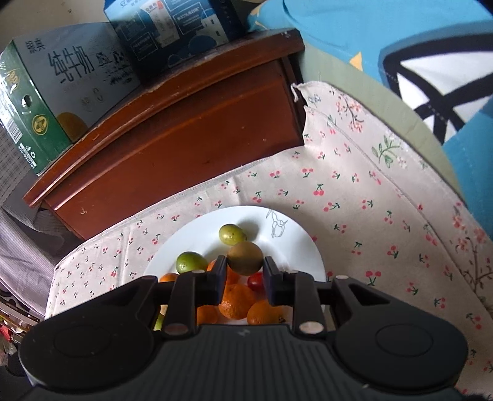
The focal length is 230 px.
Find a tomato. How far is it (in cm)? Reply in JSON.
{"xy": [255, 283], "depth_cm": 18.8}
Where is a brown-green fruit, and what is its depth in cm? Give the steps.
Position in the image: (245, 256)
Edge pixels: (237, 243), (253, 273)
Size in pixels = √((253 − 237)² + (273 − 243)²) = 34 px
Actual size ≈ 2.2 cm
Depth = focal length × actual size / size in pixels = 230 × 2.2 / 34 = 14.9 cm
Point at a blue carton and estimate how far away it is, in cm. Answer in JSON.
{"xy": [161, 34], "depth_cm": 34.9}
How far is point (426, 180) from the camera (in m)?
0.114
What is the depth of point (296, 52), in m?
0.244
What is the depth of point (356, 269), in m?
0.183
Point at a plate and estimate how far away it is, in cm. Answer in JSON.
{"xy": [281, 238], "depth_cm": 22.2}
